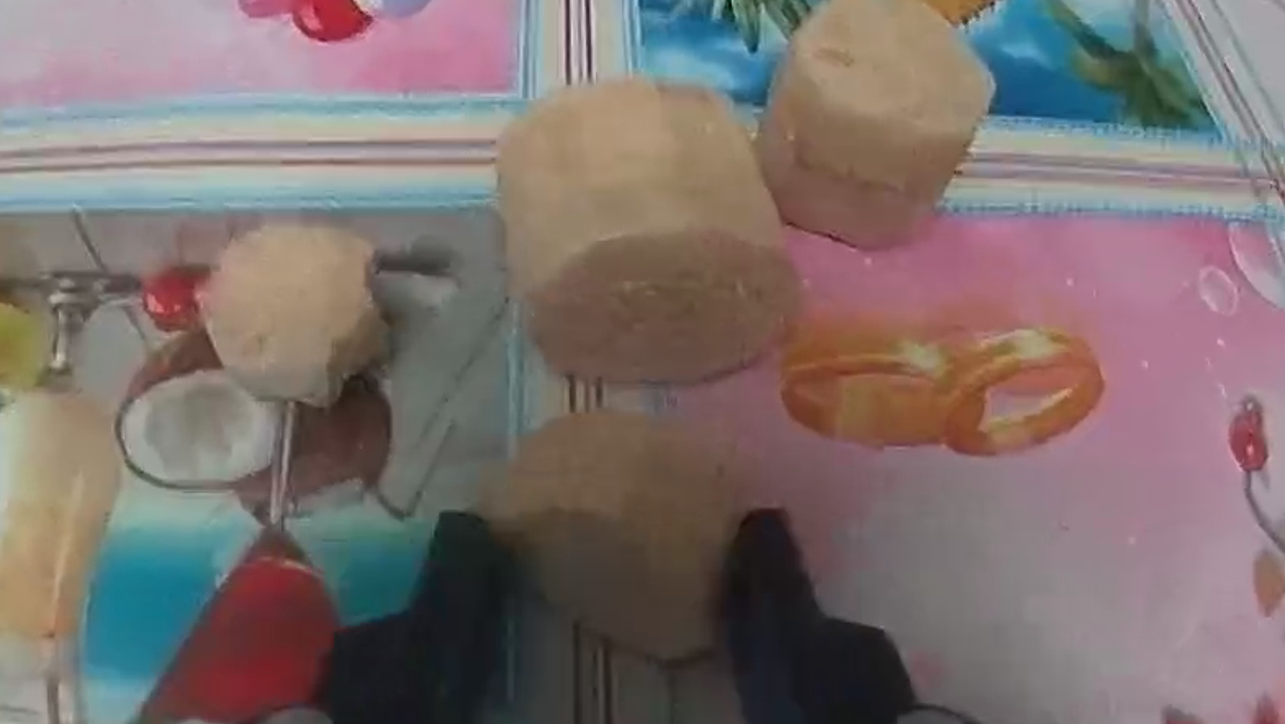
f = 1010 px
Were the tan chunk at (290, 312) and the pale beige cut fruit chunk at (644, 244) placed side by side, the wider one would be the pale beige cut fruit chunk.
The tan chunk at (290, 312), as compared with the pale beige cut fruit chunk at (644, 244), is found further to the left in the image.
